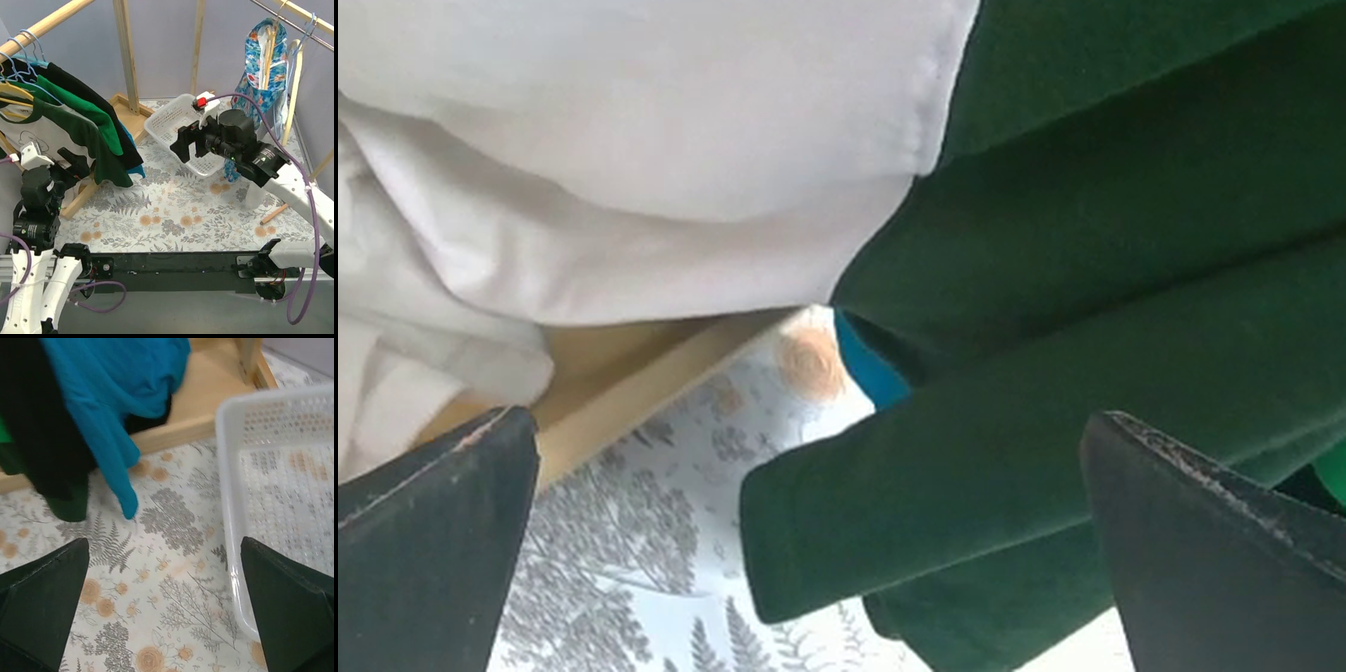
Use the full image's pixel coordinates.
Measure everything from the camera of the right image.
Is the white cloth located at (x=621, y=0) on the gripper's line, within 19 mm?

No

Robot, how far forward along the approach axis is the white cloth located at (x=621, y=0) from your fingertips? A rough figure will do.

94 mm

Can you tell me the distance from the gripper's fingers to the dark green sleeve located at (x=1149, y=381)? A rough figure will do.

73 mm

